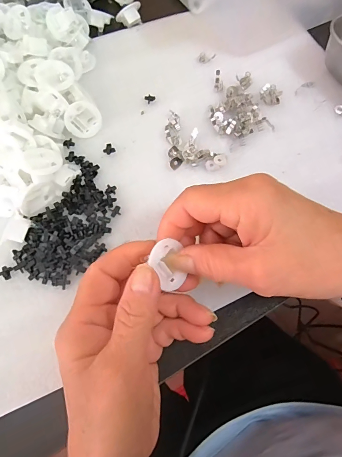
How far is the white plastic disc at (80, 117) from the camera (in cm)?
30.0
